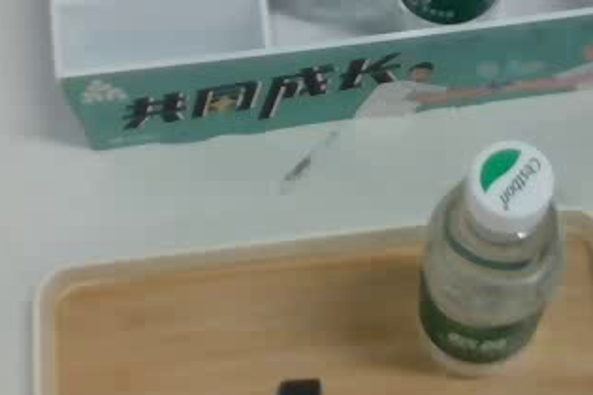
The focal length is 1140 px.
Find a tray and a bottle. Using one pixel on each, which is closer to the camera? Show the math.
Tray: at (196, 384), depth ~ 57.8 cm
Bottle: at (492, 281), depth ~ 46.1 cm
Depths: 46.1 < 57.8
Closer: bottle
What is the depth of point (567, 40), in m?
0.588
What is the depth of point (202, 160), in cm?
62.5
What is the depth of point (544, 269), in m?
0.464
